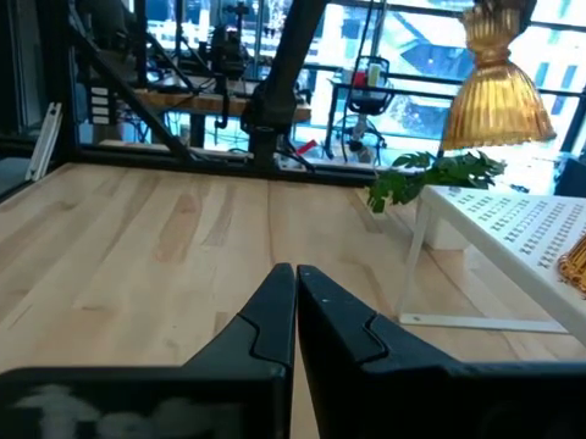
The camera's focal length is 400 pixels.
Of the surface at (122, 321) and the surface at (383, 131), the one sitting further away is the surface at (383, 131).
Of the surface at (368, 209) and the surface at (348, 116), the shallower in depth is the surface at (368, 209).
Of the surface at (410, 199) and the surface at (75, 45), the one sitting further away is the surface at (75, 45).
